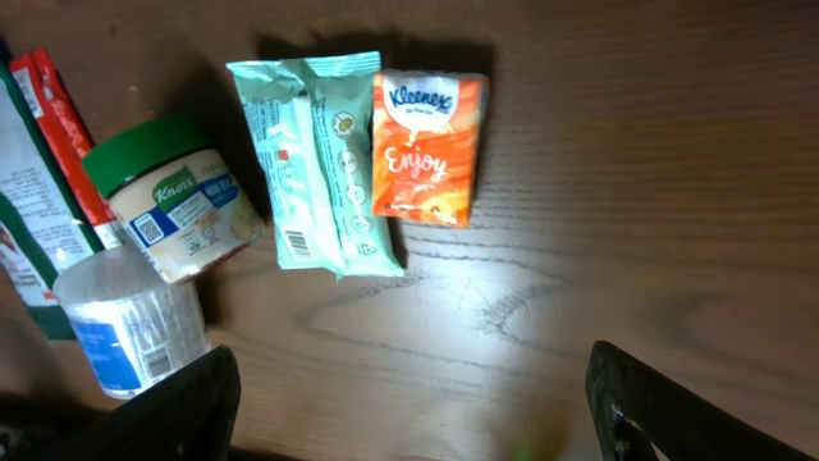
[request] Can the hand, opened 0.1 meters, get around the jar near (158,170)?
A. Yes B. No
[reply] A
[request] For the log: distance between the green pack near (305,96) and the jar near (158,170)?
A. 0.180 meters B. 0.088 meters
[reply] B
